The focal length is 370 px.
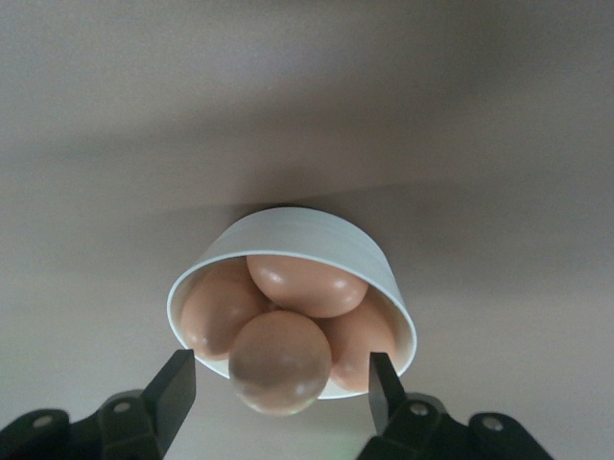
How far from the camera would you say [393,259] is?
0.653ft

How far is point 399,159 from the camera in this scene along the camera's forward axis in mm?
161

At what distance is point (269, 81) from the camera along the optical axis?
14.6cm

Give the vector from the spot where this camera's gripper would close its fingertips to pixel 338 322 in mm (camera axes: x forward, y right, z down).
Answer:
(15, 25, -16)

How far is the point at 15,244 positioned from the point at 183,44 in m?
0.185

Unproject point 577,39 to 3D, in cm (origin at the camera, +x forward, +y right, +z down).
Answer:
(12.4, 9.0, -6.5)

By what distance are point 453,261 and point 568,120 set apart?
3.26 inches

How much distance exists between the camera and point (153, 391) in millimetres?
121

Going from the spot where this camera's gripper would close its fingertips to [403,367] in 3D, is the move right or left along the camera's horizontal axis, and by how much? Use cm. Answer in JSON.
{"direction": "right", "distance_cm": 5.6}

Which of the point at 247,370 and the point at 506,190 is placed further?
the point at 506,190

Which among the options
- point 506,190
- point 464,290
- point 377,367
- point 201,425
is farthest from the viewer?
point 201,425

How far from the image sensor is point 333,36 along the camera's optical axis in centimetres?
13.3

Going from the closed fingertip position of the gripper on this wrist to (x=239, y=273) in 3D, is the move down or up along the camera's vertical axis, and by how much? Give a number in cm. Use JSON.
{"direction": "up", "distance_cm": 3.9}

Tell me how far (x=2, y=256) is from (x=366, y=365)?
0.798 ft

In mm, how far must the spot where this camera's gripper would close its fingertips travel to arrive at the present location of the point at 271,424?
245

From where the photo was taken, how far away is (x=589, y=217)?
0.550 ft

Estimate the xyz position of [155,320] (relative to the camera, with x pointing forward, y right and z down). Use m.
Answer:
(0.270, -0.112, 0.065)

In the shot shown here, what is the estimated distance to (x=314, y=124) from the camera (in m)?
0.155

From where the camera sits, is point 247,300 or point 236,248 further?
point 247,300

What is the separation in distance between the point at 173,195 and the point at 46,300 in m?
0.163

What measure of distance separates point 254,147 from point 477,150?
0.095 m

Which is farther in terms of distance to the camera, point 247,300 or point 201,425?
point 201,425

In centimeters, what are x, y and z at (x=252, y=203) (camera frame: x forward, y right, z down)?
(18.6, -2.8, -1.4)

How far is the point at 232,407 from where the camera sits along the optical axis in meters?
0.353

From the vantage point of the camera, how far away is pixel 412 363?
10.42 inches

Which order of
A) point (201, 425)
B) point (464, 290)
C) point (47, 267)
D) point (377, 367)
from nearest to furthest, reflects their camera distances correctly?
point (377, 367), point (464, 290), point (47, 267), point (201, 425)

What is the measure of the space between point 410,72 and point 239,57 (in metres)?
0.065
